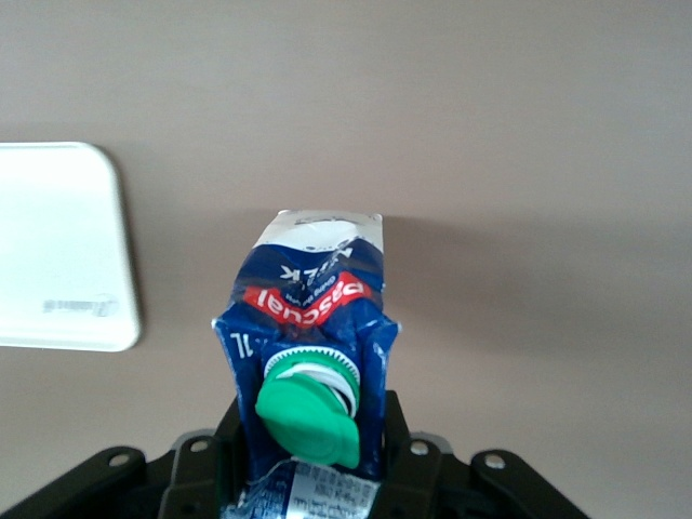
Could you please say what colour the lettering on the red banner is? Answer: White
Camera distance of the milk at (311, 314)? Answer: 0.138 metres
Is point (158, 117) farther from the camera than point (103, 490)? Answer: yep
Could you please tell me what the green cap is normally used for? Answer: Closing the carton
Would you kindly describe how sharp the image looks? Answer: Slightly soft and grainy
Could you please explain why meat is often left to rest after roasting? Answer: Resting lets the juices settle back through the meat, so it stays moist when carved.
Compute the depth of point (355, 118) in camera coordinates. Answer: 0.362 metres
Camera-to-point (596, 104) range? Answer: 0.334 metres
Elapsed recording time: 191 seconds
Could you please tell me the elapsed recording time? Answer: The elapsed recording time is 191 seconds.
